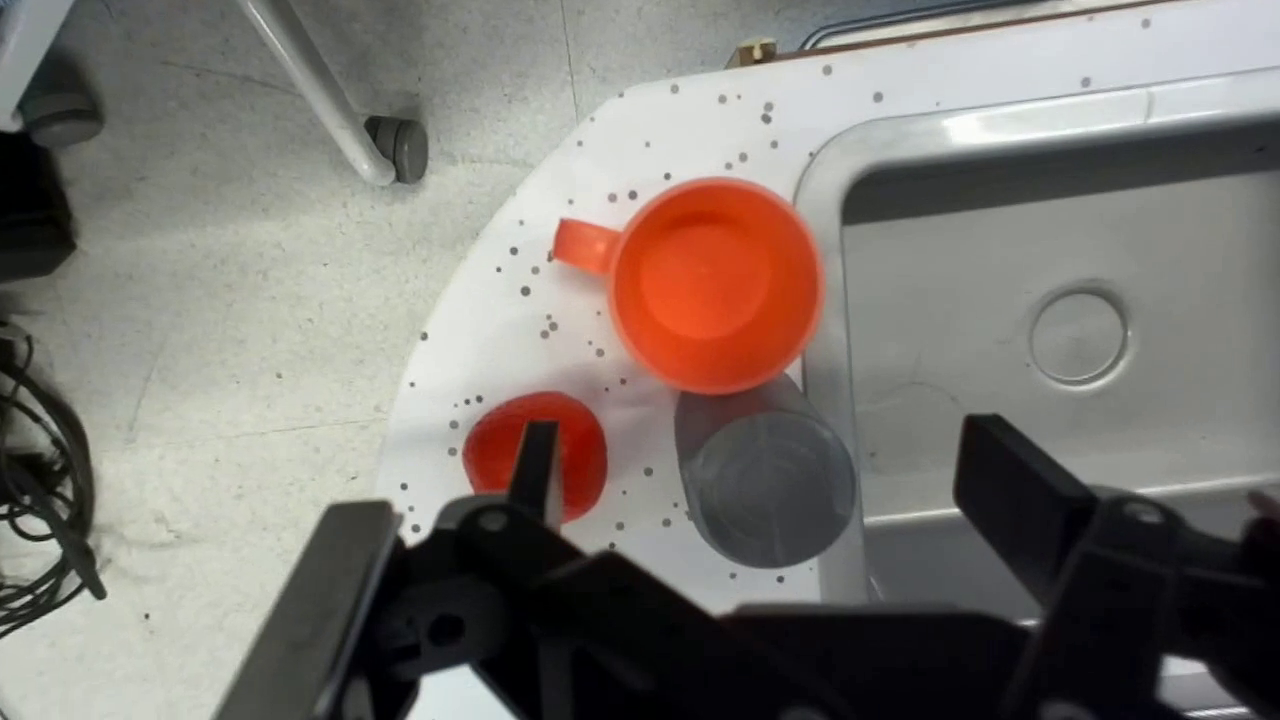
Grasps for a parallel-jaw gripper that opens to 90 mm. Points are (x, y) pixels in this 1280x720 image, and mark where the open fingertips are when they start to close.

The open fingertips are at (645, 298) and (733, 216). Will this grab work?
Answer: No

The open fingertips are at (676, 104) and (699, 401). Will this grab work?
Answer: No

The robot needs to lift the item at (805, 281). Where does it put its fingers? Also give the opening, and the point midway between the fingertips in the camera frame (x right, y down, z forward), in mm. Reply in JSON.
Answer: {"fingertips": [[583, 356], [801, 152]], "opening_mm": 89, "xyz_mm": [15, -31, 220]}

